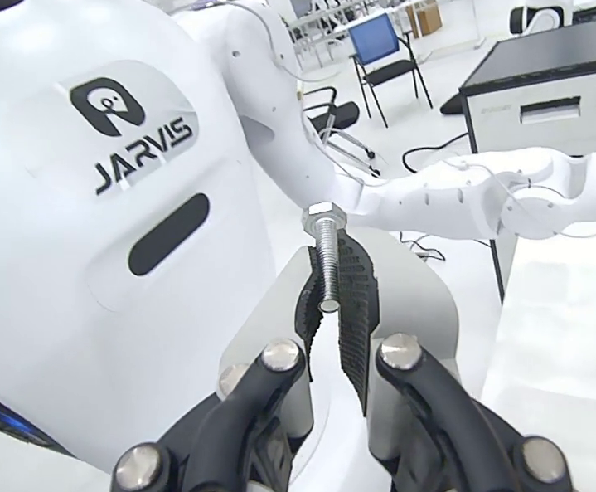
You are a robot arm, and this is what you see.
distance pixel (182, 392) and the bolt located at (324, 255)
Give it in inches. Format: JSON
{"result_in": 8.8}

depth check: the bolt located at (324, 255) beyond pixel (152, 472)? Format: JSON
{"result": true}

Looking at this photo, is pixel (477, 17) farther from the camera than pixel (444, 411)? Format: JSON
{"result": true}

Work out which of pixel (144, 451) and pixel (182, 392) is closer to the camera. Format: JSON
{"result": "pixel (144, 451)"}

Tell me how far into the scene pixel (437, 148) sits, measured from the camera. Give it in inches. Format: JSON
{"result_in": 100.4}

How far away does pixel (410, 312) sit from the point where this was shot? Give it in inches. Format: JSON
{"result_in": 3.8}

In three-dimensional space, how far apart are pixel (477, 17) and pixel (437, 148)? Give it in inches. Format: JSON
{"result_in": 97.1}

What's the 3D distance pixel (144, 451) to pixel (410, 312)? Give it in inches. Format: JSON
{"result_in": 2.4}

